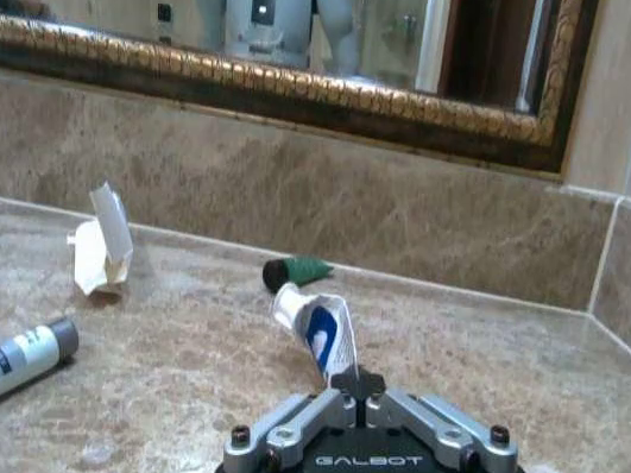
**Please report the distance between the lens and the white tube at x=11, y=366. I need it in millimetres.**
239 millimetres

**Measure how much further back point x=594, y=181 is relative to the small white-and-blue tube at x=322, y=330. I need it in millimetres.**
191 millimetres

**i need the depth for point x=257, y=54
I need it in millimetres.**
495 millimetres

